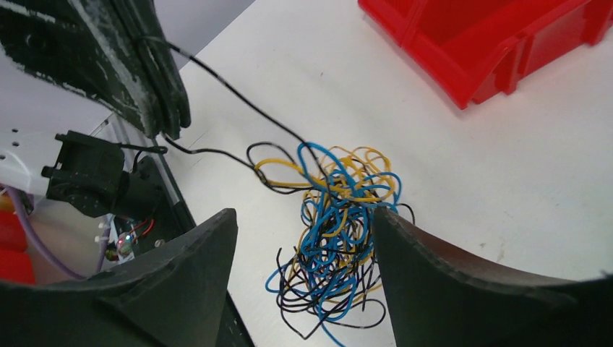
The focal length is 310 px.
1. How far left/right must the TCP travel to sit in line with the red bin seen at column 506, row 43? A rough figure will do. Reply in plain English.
172 mm right, roughly.
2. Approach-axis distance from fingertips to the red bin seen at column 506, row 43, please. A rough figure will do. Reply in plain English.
Approx. 175 mm.
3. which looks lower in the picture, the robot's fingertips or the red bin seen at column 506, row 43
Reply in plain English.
The robot's fingertips are lower in the picture.
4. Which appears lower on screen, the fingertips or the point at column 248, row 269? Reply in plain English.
In the picture, the point at column 248, row 269 appears lower than the fingertips.
